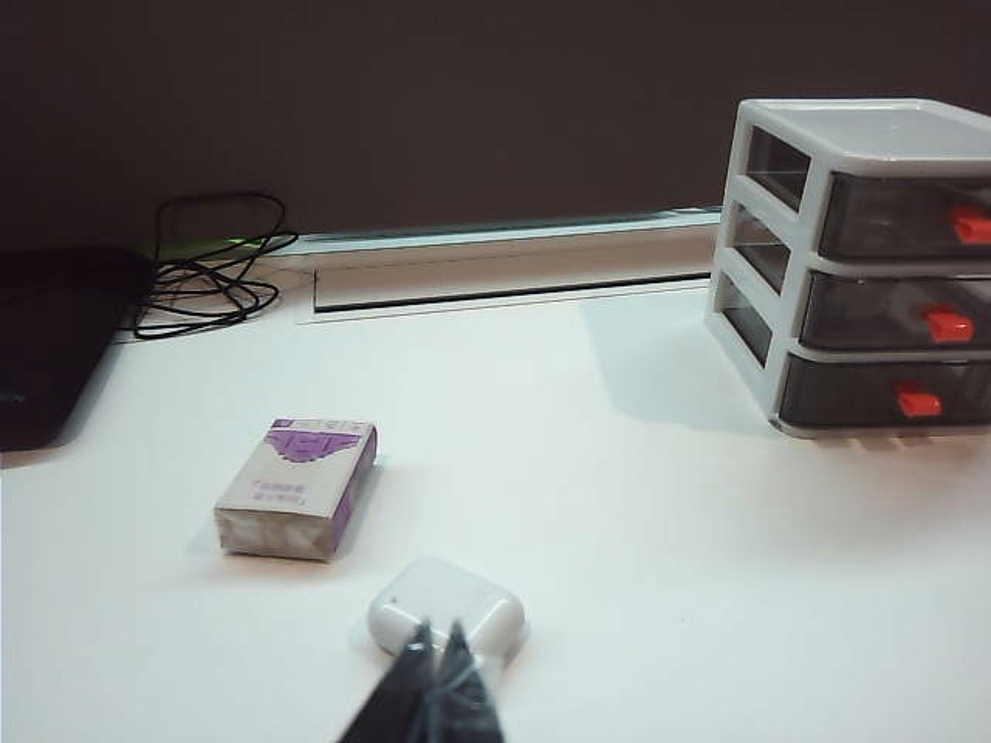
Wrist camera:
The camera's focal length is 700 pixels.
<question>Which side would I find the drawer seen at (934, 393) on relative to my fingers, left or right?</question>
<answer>Right.</answer>
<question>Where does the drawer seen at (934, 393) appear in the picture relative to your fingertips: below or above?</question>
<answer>Above.</answer>
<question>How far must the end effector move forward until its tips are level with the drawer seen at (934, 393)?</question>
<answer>27.8 cm.</answer>
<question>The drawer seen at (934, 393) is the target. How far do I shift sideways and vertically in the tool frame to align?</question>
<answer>Right by 24.4 cm, down by 12.2 cm.</answer>
